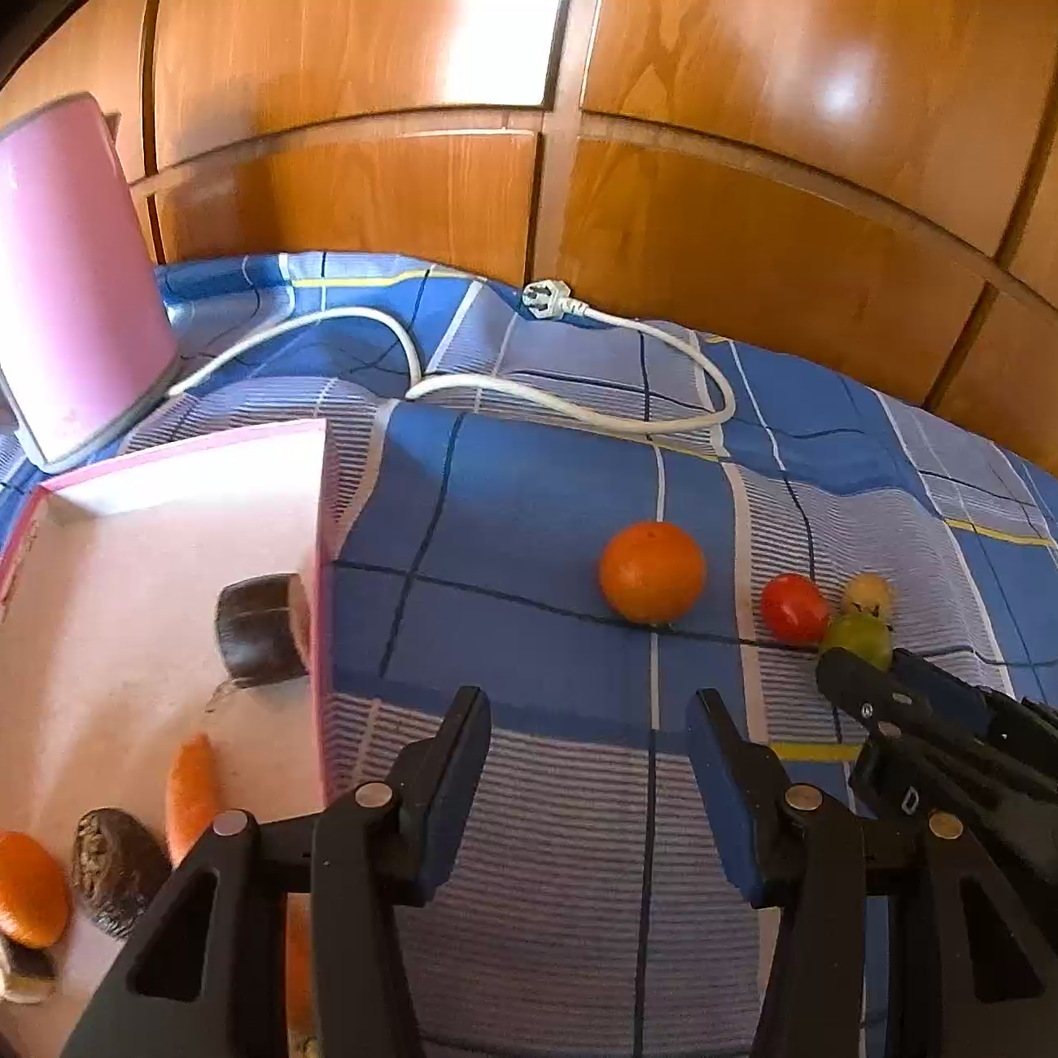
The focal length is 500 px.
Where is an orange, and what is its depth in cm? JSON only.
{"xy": [651, 567], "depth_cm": 17.2}
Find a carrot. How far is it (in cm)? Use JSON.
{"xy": [194, 798], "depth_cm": 9.9}
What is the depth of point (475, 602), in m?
0.181
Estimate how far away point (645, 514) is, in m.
0.213
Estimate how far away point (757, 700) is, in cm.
17.5
